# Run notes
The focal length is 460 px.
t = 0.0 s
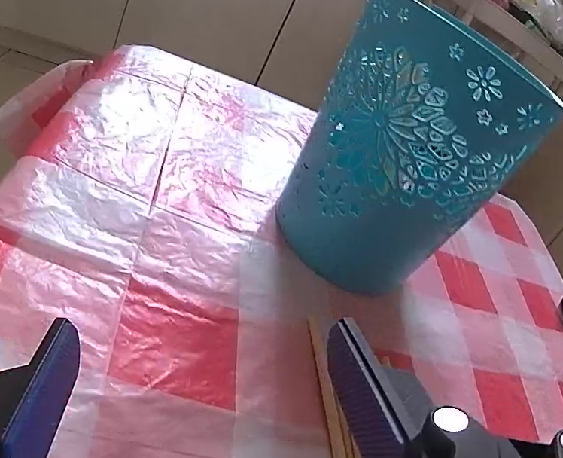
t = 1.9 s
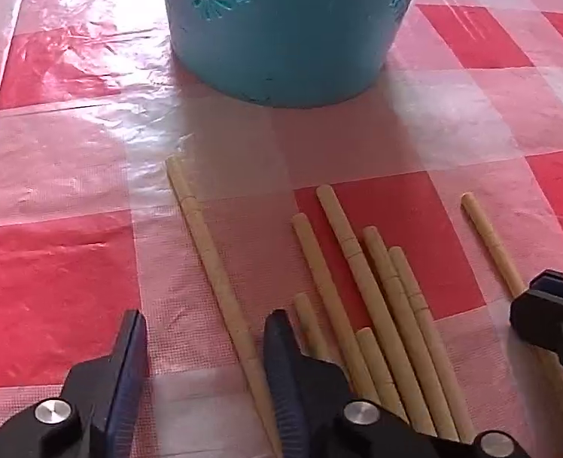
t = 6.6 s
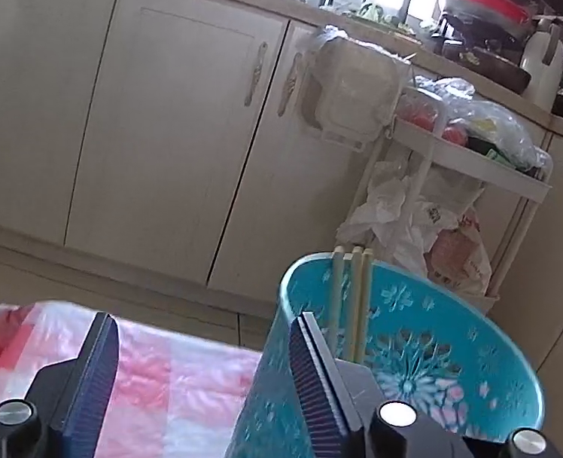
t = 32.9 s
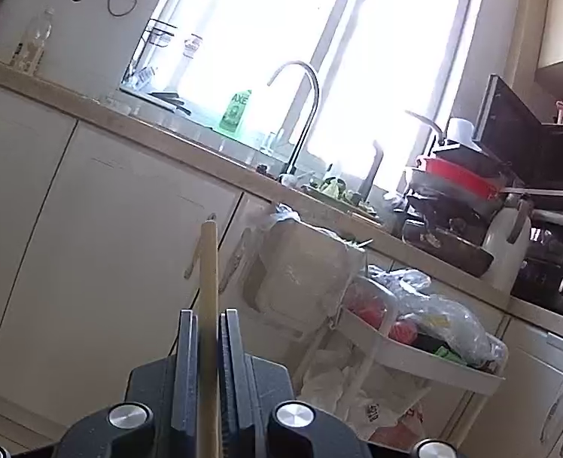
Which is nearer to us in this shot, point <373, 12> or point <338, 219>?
Between point <373, 12> and point <338, 219>, the one closer to the camera is point <338, 219>.
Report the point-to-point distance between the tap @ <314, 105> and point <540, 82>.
A straight line from the tap @ <314, 105> to point <540, 82> would be 989 millimetres long.
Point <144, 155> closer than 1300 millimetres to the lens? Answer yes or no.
Yes
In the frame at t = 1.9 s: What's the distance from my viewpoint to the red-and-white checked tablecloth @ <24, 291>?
From the lens, the red-and-white checked tablecloth @ <24, 291> is about 123 millimetres away.
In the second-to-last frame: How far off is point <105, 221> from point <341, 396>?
Between point <341, 396> and point <105, 221>, the distance is 1035 millimetres.
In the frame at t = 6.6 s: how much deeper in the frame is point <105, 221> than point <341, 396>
The front-to-back separation from point <341, 396> back to point <105, 221> is 944 millimetres.
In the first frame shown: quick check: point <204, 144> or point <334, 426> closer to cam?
Comparing point <204, 144> with point <334, 426>, the nearer to the camera is point <334, 426>.
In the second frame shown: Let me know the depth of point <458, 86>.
The z-distance from the camera to point <458, 86> is 200 millimetres.
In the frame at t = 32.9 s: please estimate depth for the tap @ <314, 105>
In camera coordinates, the tap @ <314, 105> has a depth of 1341 millimetres.
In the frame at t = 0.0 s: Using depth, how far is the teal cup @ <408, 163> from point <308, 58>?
The straight-line distance between the teal cup @ <408, 163> and point <308, 58> is 928 millimetres.
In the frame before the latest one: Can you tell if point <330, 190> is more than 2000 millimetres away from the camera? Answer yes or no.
No
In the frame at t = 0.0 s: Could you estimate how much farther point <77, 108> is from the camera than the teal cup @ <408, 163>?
Point <77, 108> is more remote from the camera than the teal cup @ <408, 163> by 59 millimetres.
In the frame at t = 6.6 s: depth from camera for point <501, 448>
Point <501, 448> lies at roughly 77 millimetres from the camera.
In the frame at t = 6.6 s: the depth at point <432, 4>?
Point <432, 4> sits 1431 millimetres from the camera.
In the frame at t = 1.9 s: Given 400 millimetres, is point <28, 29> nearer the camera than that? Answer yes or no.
Yes
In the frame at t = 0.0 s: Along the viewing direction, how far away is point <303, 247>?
Along the camera's viewing axis, point <303, 247> is 269 millimetres out.
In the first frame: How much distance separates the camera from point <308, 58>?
The estimated depth of point <308, 58> from the camera is 1062 millimetres.
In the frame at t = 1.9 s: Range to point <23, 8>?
Point <23, 8> sits 193 millimetres from the camera.
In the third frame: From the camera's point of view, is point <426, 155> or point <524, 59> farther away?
Of the two, point <524, 59> and point <426, 155>, the farther is point <524, 59>.
